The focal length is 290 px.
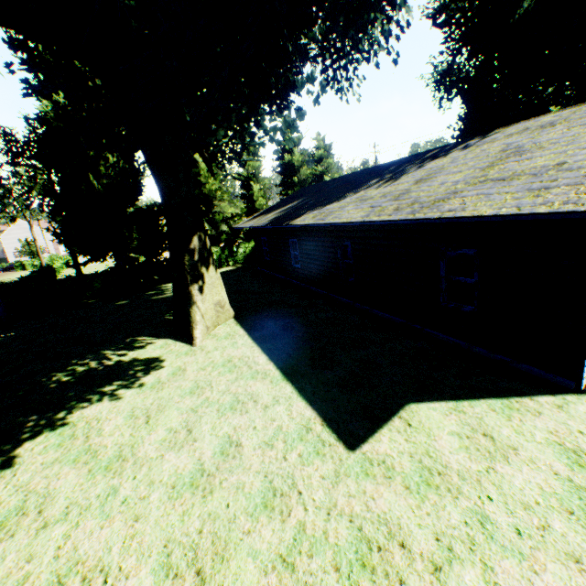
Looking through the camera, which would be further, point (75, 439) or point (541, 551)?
point (75, 439)

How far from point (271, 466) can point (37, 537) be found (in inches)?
141

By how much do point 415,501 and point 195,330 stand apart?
8614 millimetres

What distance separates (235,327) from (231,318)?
1127 mm

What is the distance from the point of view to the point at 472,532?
12.0ft

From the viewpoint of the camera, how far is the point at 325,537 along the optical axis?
3832 mm

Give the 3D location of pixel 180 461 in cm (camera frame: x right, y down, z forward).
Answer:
(-208, 313, 543)

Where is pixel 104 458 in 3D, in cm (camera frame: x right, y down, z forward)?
(-372, 327, 579)

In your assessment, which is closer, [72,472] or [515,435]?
[515,435]

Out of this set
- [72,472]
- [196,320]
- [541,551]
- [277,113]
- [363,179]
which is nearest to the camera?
[541,551]

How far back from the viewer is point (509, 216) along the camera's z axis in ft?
16.1

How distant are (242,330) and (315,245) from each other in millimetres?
5492

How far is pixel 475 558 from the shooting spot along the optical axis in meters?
3.39

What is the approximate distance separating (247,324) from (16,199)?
219 ft

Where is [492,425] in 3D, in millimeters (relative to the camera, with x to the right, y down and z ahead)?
(3544, 2355, 5215)

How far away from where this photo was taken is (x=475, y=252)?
6.87 m

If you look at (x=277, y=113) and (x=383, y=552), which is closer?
(x=383, y=552)

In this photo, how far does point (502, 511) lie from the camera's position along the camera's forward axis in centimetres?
384

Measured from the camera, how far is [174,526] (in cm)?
427

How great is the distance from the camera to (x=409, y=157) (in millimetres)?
13781

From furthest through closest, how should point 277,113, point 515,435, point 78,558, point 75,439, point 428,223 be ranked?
point 277,113
point 428,223
point 75,439
point 515,435
point 78,558

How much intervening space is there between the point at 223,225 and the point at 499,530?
27.5 m

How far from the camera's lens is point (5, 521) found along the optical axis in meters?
4.74
